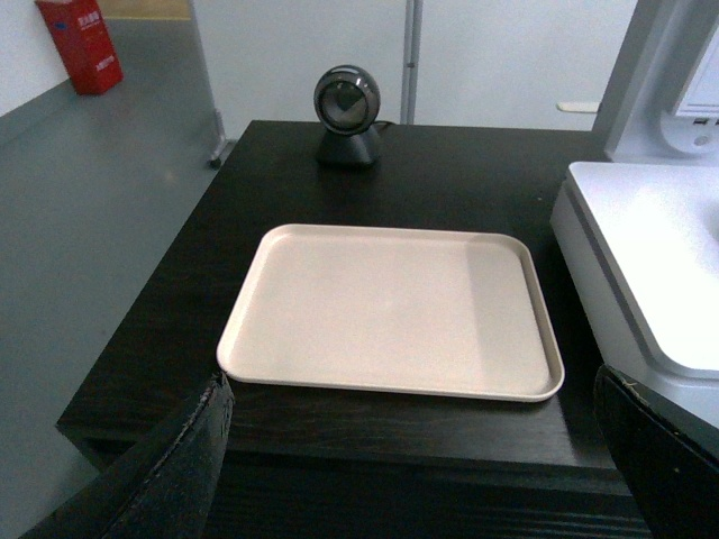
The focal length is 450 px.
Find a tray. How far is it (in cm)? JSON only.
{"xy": [351, 308], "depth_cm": 45.6}
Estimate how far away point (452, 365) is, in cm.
40.1
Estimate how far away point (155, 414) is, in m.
0.370
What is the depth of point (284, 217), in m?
0.574
